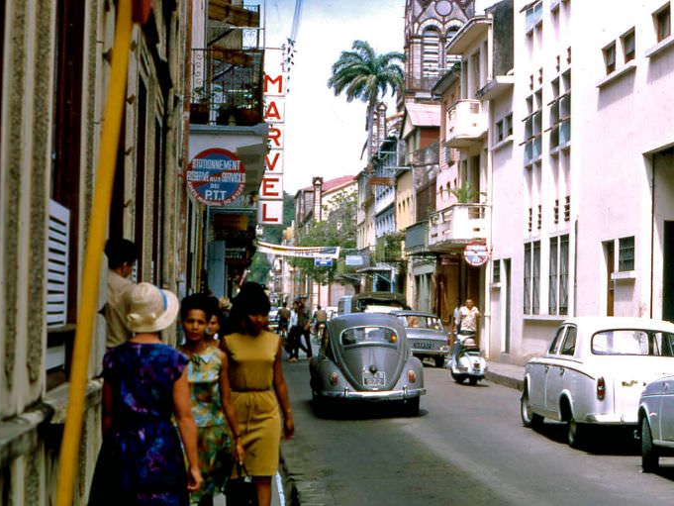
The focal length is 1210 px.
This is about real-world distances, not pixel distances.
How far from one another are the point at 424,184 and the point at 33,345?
5577cm

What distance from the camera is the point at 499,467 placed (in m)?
13.1

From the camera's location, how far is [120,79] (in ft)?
11.8

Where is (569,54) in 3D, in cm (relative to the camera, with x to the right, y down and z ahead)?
(642, -546, 3337)

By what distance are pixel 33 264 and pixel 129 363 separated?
1.00 metres

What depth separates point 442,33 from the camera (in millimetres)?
77192

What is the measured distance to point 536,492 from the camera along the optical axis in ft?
36.8

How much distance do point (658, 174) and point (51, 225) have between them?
2099 cm

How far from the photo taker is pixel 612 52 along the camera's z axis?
29596 mm

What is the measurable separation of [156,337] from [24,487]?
982 mm

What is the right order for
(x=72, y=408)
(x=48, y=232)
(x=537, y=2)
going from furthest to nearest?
(x=537, y=2), (x=48, y=232), (x=72, y=408)

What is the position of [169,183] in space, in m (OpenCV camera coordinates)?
(-2.45, -1.01, 17.67)

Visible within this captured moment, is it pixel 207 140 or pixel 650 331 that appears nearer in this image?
pixel 650 331

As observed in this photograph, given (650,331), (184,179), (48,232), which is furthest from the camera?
(184,179)

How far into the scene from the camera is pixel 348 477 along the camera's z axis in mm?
12306

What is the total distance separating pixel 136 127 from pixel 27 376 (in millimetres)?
6281

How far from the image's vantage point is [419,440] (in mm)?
15902

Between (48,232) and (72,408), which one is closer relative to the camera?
(72,408)

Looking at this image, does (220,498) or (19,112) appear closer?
(19,112)

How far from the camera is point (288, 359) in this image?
39.2 metres

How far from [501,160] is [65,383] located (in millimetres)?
34917

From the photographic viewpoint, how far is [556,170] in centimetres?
3472

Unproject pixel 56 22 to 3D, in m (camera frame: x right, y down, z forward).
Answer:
(-1.72, -1.41, 7.38)
